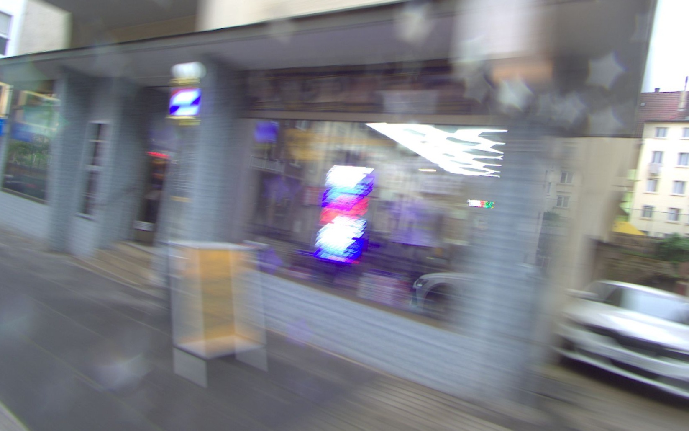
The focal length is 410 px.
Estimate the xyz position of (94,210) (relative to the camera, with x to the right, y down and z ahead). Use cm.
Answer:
(-449, -8, 768)

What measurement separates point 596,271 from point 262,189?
10608 mm

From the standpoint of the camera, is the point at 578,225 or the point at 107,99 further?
the point at 107,99

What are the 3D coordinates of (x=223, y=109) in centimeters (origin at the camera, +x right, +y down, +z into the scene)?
(-161, -135, 563)

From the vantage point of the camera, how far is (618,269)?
3428 centimetres

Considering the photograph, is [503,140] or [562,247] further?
[562,247]

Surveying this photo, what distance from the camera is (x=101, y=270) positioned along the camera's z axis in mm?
6937

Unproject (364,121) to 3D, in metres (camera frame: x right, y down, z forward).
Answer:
(0.23, -0.98, 4.49)

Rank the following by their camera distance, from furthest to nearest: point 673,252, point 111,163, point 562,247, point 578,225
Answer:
point 673,252 > point 111,163 > point 578,225 > point 562,247

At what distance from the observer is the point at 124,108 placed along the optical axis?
7.68 m

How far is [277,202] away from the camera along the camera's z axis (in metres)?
7.40

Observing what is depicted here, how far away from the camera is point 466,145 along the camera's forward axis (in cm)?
770

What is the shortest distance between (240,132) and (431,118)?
279 centimetres

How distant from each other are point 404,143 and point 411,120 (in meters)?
4.43

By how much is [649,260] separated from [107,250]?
3932 centimetres

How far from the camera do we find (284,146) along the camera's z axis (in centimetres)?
741

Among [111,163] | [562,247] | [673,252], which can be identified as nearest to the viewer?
[562,247]

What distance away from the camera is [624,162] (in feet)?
32.0

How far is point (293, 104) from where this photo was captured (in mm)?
5220

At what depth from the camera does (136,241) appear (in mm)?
8059

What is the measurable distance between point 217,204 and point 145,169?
315cm

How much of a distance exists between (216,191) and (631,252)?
39.2 metres

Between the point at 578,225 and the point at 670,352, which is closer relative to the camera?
the point at 670,352
